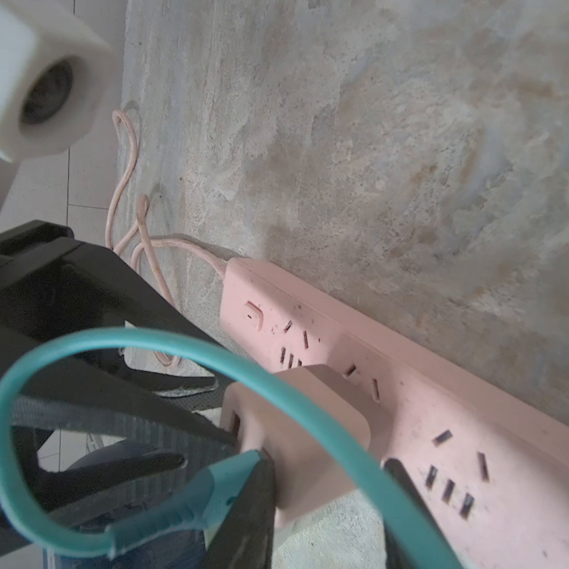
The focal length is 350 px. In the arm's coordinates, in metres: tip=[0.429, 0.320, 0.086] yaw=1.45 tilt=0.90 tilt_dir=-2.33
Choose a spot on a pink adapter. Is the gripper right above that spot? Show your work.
Pink adapter: at (532, 498)
Spot straight below the gripper: (413, 431)
Error right in the image ≈ 0.038 m
Error up in the image ≈ -0.006 m
Image right, in the arm's axes = (cos(yaw), sin(yaw)) = (cos(1.45), sin(1.45)) = (0.121, 0.993)
Image up, in the arm's axes = (-sin(yaw), cos(yaw)) = (-0.993, 0.121)
Move = error right * image right + error up * image up = 0.038 * (0.121, 0.993) + (-0.006) * (-0.993, 0.121) = (0.011, 0.037) m
New position = tip + move = (0.429, 0.320) + (0.011, 0.037) = (0.440, 0.357) m
Distance to move = sqrt(0.011^2 + 0.037^2) = 0.039 m
Lined up (within 0.02 m)? 0.039 >= 0.02, so no
